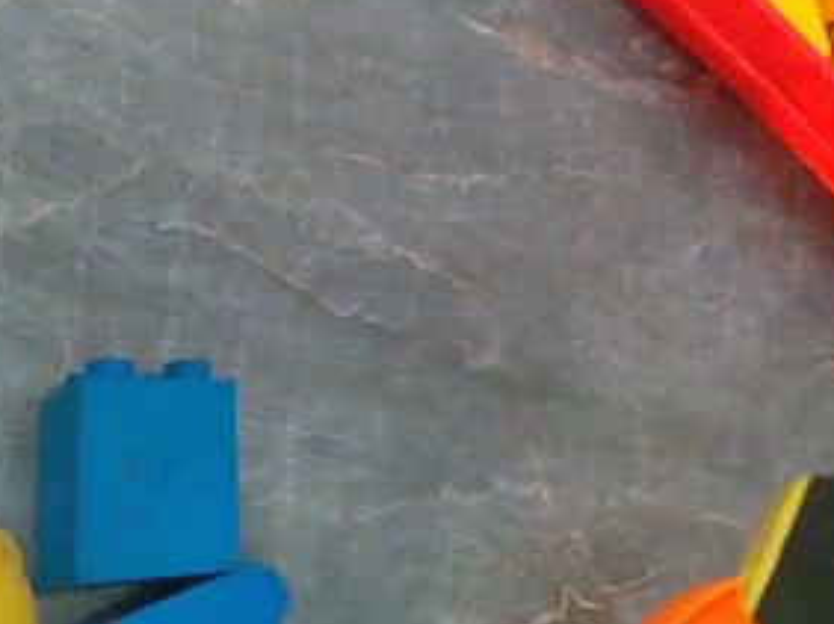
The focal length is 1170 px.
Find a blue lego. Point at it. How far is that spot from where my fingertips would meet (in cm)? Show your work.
Where the fingertips would meet: pixel (594, 584), depth ~ 9.4 cm
Blue lego: pixel (137, 453), depth ~ 22.7 cm
Ahead = object depth - fingertip depth = 22.7 - 9.4 = 13.3 cm
Right of the fingertips ~ -8.8 cm
Down from the fingertips ~ 2.4 cm
Distance = sqrt(ahead**2 + right**2 + down**2) = sqrt(13.3**2 + (-8.8)**2 + 2.4**2) = 16.1 cm
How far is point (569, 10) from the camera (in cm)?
38.2
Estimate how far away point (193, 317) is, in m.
0.275
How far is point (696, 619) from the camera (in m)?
0.280
